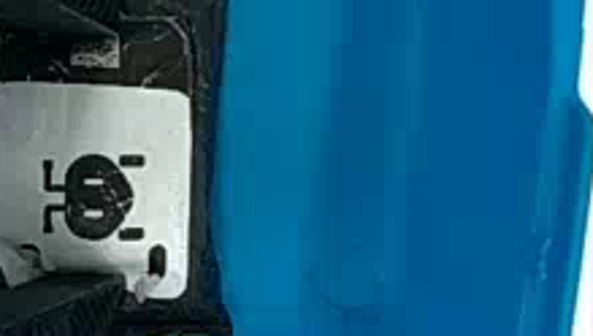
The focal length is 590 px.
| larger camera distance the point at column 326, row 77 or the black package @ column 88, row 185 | the point at column 326, row 77 |
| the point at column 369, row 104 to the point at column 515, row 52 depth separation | 4.5 centimetres |
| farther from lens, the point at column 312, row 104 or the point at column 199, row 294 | the point at column 312, row 104 |
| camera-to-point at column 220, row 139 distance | 20.8 centimetres |
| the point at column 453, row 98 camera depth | 19.7 centimetres |
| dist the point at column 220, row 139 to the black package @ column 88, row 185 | 5.5 centimetres |
